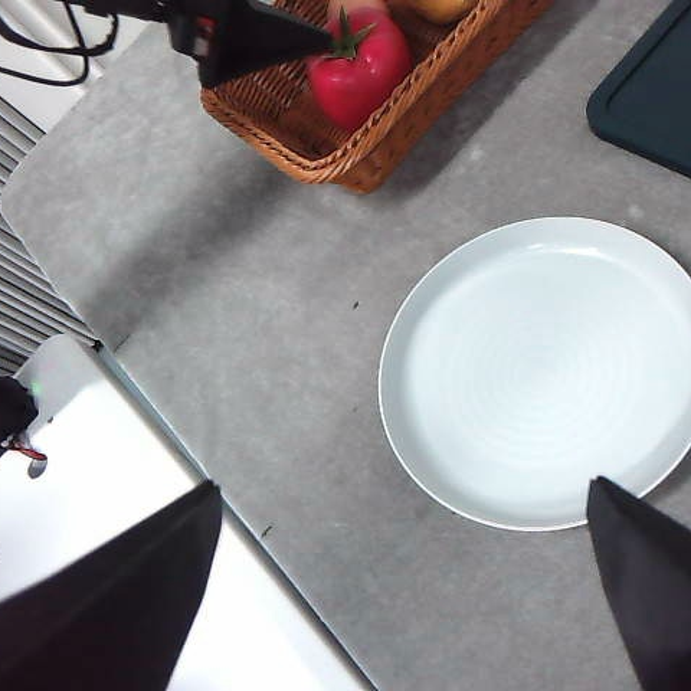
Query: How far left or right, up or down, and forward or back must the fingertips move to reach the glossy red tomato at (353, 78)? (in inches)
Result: left by 1.4 inches, up by 3.2 inches, forward by 14.7 inches
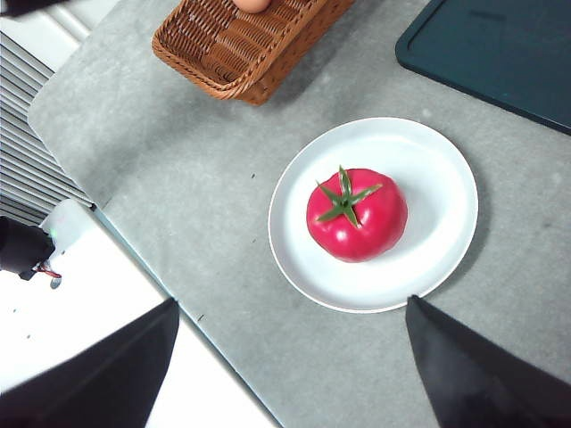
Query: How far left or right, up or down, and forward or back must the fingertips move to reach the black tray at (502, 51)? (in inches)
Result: right by 7.7 inches, up by 3.0 inches, forward by 11.8 inches
